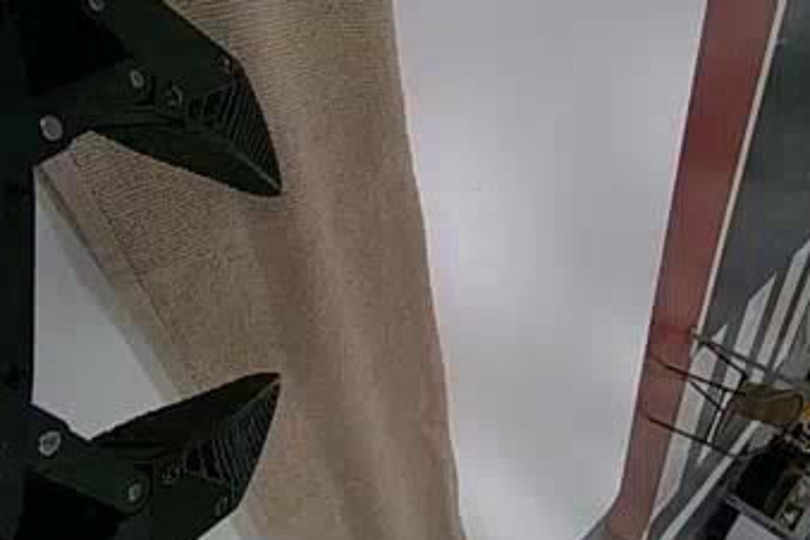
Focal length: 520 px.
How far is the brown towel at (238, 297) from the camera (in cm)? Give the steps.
True size ~ 16.3 cm
Endpoints: (129, 313), (427, 271)
Size in the image = sqrt((427 - 129)**2 + (313 - 271)**2) = 301 px
Distance from the camera = focal length * true size / size in the image = 520 * 16.3 / 301 = 28.2 cm
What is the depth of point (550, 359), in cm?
51.3
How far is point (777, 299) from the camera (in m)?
4.720
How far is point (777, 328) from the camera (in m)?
5.165
